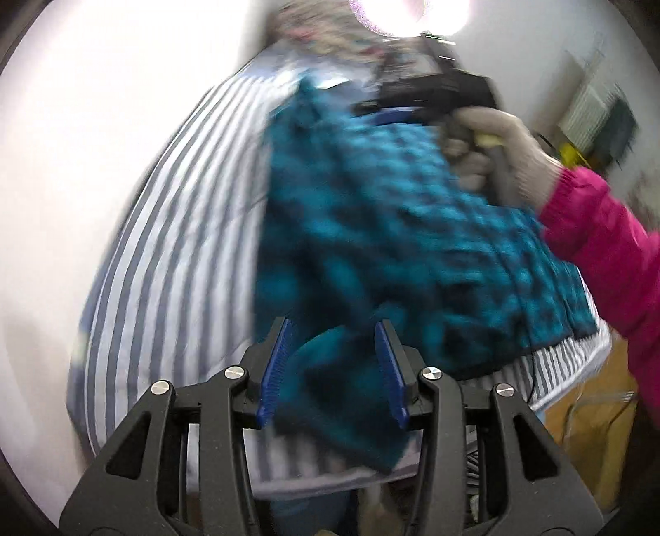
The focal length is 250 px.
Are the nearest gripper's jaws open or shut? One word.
Open
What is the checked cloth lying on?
A striped, fabric-covered surface
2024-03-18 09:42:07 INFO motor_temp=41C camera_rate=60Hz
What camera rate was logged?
The logged camera rate was 60 Hz.
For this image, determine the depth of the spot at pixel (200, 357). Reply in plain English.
From where the picture was taken, the spot at pixel (200, 357) is about 177 mm away.
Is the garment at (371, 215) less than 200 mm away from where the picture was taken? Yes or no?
No.
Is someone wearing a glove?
Yes, a light-coloured one
